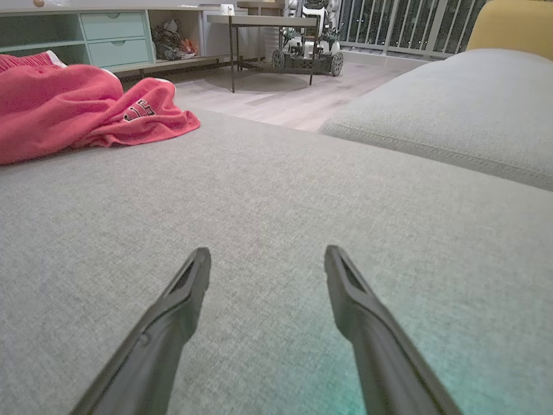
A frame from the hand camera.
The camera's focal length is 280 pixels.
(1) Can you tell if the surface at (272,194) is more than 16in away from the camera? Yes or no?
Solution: no
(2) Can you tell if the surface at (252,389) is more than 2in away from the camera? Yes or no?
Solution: yes
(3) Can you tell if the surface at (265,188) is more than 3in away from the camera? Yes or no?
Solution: yes
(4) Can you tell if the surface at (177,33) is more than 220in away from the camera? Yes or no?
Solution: no
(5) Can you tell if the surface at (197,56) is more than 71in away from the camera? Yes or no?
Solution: yes
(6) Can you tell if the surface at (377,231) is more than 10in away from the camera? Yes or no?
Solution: no
